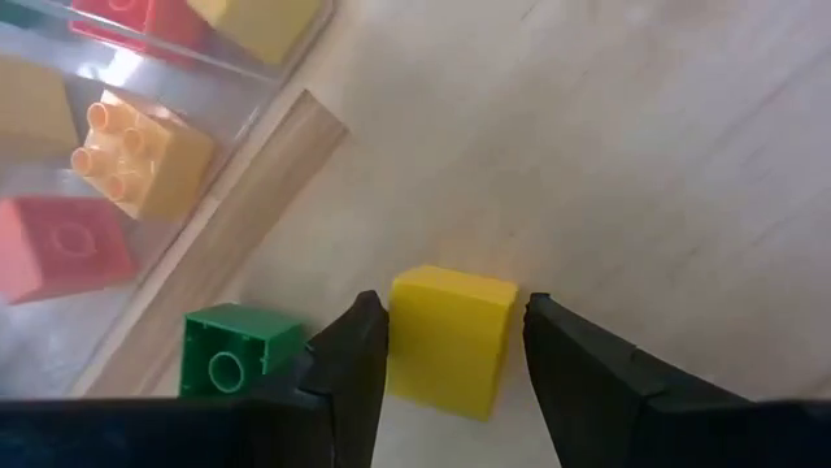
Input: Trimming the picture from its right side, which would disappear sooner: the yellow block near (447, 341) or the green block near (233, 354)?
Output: The yellow block.
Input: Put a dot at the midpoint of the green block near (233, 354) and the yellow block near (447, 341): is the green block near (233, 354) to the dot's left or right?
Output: Left.
